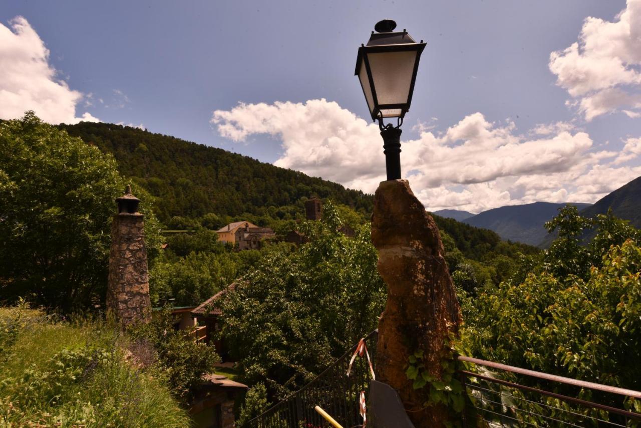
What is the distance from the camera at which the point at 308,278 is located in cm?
1177

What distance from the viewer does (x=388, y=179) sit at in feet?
8.77

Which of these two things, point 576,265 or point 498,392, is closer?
point 498,392

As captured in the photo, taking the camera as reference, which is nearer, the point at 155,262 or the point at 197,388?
the point at 197,388

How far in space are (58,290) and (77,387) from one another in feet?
35.7

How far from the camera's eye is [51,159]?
37.9 feet

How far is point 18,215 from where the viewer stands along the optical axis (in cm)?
1091

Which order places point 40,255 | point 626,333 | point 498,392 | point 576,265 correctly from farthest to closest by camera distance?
point 40,255 → point 576,265 → point 626,333 → point 498,392

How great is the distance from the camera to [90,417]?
3.19 meters

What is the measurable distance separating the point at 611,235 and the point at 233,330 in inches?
413

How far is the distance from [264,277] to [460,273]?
873 centimetres

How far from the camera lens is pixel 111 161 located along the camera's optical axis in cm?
1377

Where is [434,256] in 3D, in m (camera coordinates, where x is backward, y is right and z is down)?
(-2.60, 0.99, 0.37)

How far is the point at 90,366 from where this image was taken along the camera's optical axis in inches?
162

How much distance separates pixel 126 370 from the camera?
4.57m

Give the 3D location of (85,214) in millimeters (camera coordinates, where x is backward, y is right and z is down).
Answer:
(-11219, -8781, 28)

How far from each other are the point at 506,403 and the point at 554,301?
7.62 ft

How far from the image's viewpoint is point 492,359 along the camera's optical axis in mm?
3352

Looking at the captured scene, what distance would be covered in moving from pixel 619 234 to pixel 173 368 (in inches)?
381

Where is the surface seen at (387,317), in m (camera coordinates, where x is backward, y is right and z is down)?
(-2.49, 0.56, 0.86)

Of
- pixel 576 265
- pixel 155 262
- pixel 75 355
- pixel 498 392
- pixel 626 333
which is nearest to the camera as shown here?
pixel 498 392

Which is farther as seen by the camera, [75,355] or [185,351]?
[185,351]

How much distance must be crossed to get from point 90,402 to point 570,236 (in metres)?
8.61
